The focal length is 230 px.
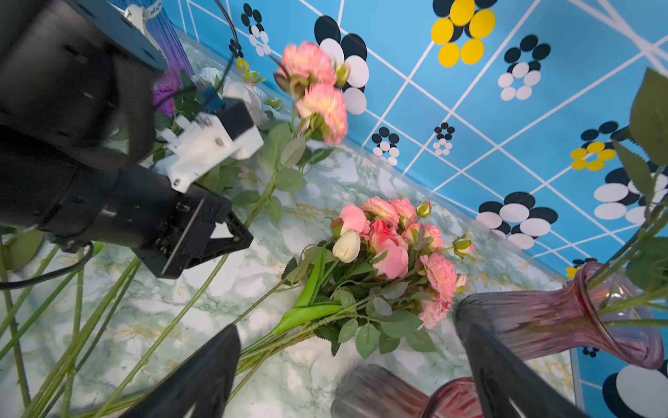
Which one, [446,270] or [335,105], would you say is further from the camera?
[446,270]

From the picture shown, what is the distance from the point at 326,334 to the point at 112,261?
29.3 cm

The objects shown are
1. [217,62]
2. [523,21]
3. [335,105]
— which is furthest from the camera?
[217,62]

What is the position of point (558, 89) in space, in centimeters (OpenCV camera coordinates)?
(32.5, -16.6, 35.9)

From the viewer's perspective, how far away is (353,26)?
41.4 centimetres

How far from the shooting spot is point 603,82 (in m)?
0.33

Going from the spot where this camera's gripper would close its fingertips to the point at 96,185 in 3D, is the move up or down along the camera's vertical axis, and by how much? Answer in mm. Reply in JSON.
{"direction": "up", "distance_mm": 62}

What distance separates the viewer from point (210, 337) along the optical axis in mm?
298

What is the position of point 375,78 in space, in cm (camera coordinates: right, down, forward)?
(5.6, -23.3, 46.2)

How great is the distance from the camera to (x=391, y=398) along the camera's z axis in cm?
23.5

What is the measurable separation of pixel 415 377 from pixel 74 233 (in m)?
0.41

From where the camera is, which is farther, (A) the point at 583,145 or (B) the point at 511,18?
(A) the point at 583,145

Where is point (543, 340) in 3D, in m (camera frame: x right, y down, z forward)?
(0.250, 0.162, 0.297)

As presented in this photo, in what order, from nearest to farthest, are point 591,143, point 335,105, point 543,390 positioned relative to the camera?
point 543,390 → point 335,105 → point 591,143

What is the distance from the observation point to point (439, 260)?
349mm

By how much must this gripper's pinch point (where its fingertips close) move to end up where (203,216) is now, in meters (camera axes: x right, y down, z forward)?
(-0.119, -0.042, 0.098)

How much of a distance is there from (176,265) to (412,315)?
277 millimetres

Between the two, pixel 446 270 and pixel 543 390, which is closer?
pixel 543 390

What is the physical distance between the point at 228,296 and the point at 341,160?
12.97 inches

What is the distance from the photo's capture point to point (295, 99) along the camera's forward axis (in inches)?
11.26

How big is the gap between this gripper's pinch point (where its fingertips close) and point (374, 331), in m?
0.24

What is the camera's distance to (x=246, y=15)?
1.560 ft

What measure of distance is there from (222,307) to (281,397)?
0.436 ft

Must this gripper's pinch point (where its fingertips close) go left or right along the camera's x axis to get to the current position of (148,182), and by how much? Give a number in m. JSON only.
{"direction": "left", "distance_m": 0.149}

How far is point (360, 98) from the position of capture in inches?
19.76

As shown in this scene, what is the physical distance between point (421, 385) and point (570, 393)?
31.8 centimetres

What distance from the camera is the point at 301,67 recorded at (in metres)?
0.27
